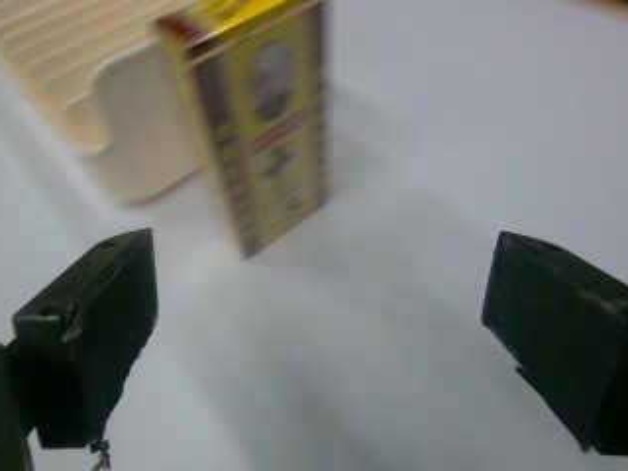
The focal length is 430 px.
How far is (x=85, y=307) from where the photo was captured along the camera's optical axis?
0.212ft

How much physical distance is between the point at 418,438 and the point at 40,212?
0.24m

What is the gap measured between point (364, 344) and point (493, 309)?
103 millimetres

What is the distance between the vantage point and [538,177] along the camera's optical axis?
0.25m

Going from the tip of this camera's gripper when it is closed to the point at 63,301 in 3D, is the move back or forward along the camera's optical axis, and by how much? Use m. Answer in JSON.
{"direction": "back", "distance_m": 0.049}

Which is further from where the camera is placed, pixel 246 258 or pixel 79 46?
pixel 79 46

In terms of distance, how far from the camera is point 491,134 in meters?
0.27

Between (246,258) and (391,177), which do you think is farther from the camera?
(391,177)

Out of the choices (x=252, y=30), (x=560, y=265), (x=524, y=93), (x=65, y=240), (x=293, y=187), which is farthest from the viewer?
(x=524, y=93)

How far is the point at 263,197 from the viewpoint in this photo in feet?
0.66

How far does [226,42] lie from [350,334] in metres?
0.13

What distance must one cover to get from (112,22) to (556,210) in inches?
11.34

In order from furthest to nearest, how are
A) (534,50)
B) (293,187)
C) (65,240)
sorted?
(534,50) → (65,240) → (293,187)

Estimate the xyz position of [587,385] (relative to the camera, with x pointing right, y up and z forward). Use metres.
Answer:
(0.045, -0.025, 0.073)

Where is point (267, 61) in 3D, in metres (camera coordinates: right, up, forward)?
(-0.016, 0.061, 0.149)

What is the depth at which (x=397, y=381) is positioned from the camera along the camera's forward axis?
0.18m

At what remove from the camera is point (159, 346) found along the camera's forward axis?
0.646ft

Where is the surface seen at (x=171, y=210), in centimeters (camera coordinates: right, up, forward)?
(-8.5, 1.5, 24.7)

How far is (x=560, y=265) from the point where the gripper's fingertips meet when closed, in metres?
0.06

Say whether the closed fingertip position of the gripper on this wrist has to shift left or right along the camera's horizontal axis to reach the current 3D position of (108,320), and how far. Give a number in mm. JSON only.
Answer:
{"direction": "left", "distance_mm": 35}

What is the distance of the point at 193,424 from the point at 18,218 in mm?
176

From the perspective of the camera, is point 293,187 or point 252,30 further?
point 293,187

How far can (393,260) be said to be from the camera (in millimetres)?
221

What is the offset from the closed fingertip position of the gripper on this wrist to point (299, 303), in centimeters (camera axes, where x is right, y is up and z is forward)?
(-0.7, -2.7, 9.5)

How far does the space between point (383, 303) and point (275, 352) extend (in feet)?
0.18

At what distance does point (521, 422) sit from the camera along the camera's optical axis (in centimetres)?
17.4

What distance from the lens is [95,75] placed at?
17.1 centimetres
